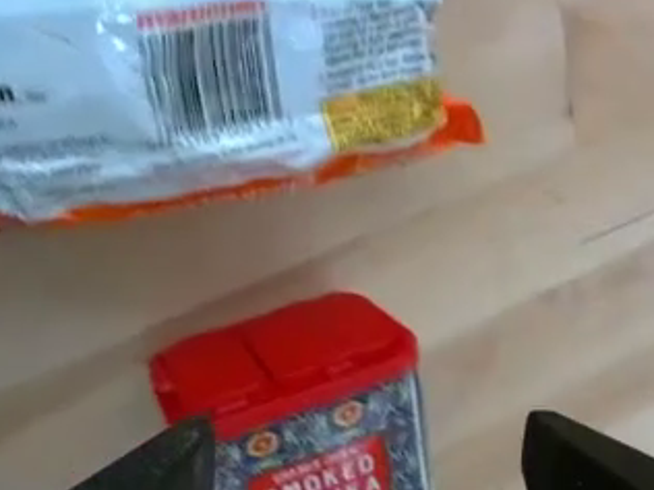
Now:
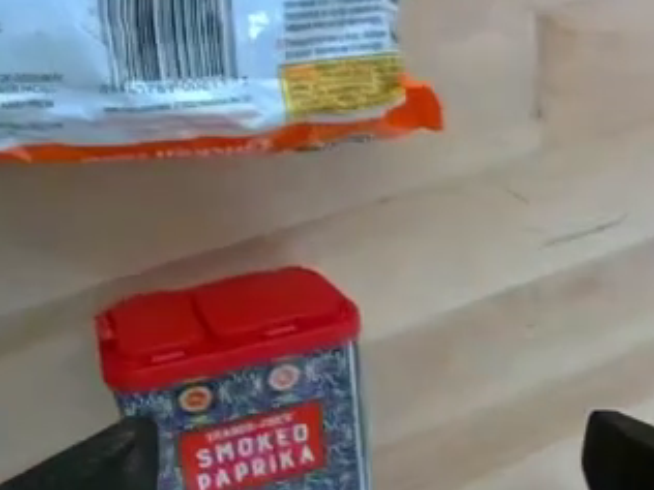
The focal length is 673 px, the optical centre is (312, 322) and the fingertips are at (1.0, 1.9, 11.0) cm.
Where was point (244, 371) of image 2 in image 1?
[308, 412]
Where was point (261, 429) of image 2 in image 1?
[327, 465]
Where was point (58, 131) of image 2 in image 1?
[108, 191]
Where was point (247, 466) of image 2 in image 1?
out of view
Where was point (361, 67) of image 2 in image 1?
[402, 92]
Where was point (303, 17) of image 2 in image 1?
[342, 49]
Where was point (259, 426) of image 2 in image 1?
[325, 463]
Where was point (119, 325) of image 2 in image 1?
[175, 374]
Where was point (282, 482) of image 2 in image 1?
out of view
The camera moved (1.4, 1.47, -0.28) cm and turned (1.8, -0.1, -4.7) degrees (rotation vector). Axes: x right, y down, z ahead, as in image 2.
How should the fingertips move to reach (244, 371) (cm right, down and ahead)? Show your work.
Match in image 1: (308, 412)
Lens distortion: small
Without the rotation = (308, 412) rotated by (-1.8, 0.1, 4.7) degrees = (301, 433)
Parallax in y = 433 - 371 = 62 px
Pixels from centre = 433 - 322 = 111 px
Depth = (focal length · move down - pixels from centre · move ahead) / parallax = (673 · 1.47 - 111 · (-0.28)) / 62 = (989.31 - (-31.08)) / 62 = 1020.39 / 62 = 16.5 cm
Right of the camera = (x - centre x) · depth / focal length = (244 - 312) · 16.5 / 673 = -1.7 cm
Down from the camera = (y - centre y) · depth / focal length = (371 - 322) · 16.5 / 673 = 1.2 cm
From the fingertips = (right, down, depth) - fingertips = (-1.7, 1.2, 16.5) - (1.0, 1.9, 11.0) = (-2.7, -0.7, 5.5) cm
Between the fingers? no
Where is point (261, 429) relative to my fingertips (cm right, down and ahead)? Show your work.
Match in image 1: (327, 465)
Lens distortion: small
Without the rotation = (327, 465) rotated by (-1.8, 0.1, 4.7) degrees = (316, 488)
Parallax in y = 488 - 429 = 59 px
Pixels from centre = 488 - 322 = 166 px
Depth = (focal length · move down - pixels from centre · move ahead) / parallax = (673 · 1.47 - 166 · (-0.28)) / 59 = (989.31 - (-46.48)) / 59 = 1035.79 / 59 = 17.6 cm
Right of the camera = (x - centre x) · depth / focal length = (261 - 312) · 17.6 / 673 = -1.3 cm
Down from the camera = (y - centre y) · depth / focal length = (429 - 322) · 17.6 / 673 = 2.8 cm
From the fingertips = (right, down, depth) - fingertips = (-1.3, 2.8, 17.6) - (1.0, 1.9, 11.0) = (-2.3, 0.9, 6.6) cm
Between the fingers? no
